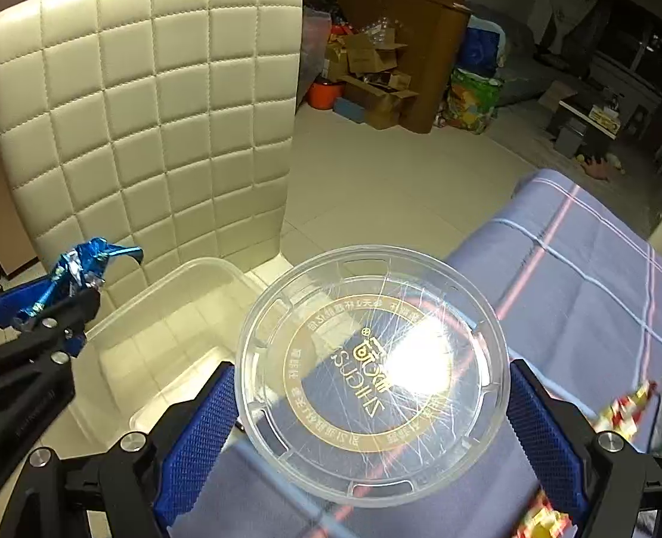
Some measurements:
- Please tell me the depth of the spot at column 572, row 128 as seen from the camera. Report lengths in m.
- 2.444 m
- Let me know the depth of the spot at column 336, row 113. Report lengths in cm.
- 220.5 cm
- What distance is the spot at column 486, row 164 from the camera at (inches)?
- 82.6 in
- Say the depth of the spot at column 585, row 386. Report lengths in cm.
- 23.1 cm
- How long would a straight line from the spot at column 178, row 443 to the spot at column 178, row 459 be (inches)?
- 0.2 in
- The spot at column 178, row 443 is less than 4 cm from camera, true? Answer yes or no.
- No
